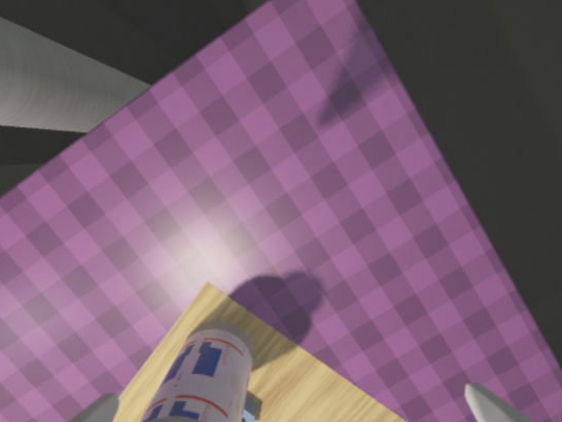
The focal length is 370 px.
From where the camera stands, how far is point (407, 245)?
0.939ft

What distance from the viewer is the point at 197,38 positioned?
1064mm

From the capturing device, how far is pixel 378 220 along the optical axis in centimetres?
28.4

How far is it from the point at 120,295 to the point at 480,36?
1277 millimetres

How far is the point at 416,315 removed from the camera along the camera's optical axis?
11.63 inches

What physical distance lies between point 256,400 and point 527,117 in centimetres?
127.6

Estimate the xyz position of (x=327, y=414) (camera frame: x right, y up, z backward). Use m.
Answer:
(0.041, -0.180, -0.313)

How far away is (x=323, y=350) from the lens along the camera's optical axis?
0.995 feet

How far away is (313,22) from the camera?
0.863ft

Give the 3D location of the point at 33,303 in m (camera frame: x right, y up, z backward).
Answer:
(-0.202, -0.076, -0.305)

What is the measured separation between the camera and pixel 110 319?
1.000ft

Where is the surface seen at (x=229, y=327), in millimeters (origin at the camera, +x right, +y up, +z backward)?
(-42, -95, -294)

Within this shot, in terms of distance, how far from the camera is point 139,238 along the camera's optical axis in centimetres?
29.3

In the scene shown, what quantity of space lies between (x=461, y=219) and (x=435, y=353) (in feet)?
0.384

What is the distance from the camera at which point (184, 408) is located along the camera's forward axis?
19.7 cm

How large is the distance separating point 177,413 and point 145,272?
5.14 inches

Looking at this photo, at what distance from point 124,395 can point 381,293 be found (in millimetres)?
238
